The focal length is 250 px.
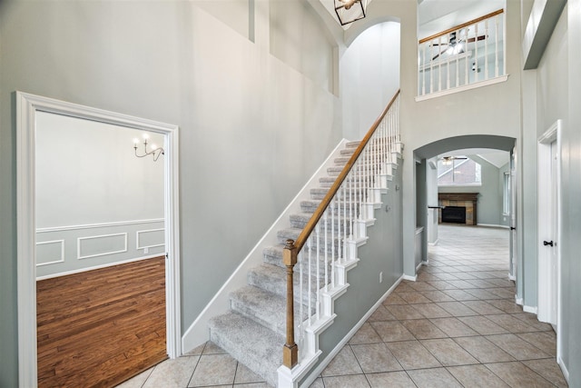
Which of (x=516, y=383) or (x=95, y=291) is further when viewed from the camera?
(x=95, y=291)

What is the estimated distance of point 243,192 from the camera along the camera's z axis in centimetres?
293

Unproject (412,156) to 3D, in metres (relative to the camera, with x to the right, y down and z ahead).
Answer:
(1.98, -0.60, 4.00)

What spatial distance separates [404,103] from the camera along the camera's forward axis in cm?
412

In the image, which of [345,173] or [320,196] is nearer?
[345,173]

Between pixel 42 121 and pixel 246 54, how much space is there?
383 cm

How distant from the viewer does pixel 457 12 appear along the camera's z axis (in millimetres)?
5074

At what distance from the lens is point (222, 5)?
9.78ft

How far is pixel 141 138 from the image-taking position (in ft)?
16.8

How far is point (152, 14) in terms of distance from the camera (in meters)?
2.12

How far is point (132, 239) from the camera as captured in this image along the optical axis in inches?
203

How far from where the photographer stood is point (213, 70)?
2.61 meters

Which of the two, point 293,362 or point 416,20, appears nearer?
point 293,362

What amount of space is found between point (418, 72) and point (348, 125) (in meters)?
1.67

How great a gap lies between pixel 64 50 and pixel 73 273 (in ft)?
14.1

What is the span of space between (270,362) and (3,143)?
2279 mm

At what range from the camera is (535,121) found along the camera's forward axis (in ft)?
9.45

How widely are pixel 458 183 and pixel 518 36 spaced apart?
1005 cm

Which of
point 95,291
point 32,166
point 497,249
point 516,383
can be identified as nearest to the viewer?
point 32,166

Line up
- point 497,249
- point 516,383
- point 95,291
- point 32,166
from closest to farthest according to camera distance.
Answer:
point 32,166
point 516,383
point 95,291
point 497,249

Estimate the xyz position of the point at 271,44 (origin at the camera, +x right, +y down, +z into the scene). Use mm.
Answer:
(-277, -2233, 3672)

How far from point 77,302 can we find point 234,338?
99.4 inches

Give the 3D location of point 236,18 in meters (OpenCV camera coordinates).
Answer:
(-0.69, -2.23, 3.13)
